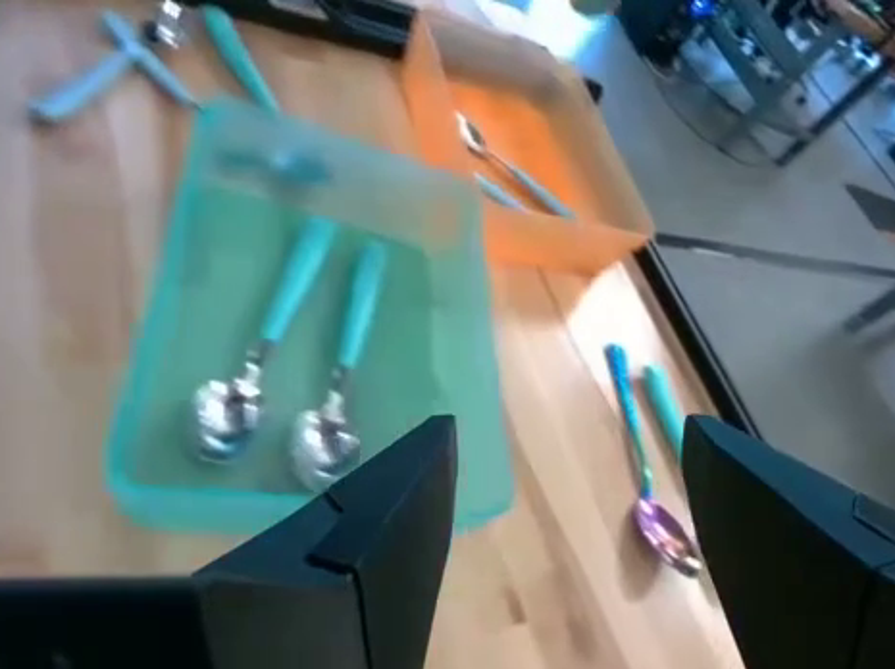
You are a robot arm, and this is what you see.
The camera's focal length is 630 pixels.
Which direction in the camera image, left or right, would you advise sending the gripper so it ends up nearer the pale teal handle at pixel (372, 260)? left
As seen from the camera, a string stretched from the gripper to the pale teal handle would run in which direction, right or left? left
